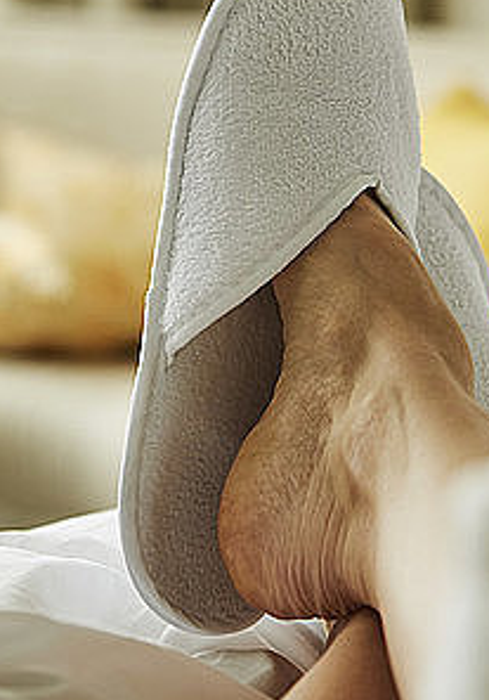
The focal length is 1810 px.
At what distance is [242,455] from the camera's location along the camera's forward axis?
1054mm

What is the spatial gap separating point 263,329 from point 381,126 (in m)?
0.18

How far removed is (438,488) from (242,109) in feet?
1.43

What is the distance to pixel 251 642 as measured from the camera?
103cm

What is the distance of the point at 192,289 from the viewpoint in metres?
1.07

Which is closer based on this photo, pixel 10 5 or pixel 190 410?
pixel 190 410

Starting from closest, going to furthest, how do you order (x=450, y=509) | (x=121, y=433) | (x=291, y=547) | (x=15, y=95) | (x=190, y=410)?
1. (x=450, y=509)
2. (x=291, y=547)
3. (x=190, y=410)
4. (x=121, y=433)
5. (x=15, y=95)

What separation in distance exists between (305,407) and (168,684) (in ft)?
0.95

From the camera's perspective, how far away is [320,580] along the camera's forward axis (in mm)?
921

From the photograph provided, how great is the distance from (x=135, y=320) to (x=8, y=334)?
0.17 meters

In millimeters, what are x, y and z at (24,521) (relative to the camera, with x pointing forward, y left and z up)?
(2187, 263, -204)

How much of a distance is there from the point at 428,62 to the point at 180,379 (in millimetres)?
1471

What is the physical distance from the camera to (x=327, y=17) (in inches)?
49.2

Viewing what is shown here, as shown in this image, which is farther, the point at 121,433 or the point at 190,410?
the point at 121,433

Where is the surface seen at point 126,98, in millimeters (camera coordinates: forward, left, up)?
(2607, 171, 364)

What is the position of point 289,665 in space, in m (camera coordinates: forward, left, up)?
(1.00, -0.02, -0.17)

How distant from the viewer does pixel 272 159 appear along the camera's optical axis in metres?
1.15

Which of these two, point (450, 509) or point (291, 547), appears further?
point (291, 547)

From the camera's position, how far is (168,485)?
108cm

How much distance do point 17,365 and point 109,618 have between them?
132cm

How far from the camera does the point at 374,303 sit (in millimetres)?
1050

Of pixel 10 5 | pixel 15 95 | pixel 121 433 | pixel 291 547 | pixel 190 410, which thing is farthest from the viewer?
pixel 10 5

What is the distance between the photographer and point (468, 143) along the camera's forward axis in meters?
2.24
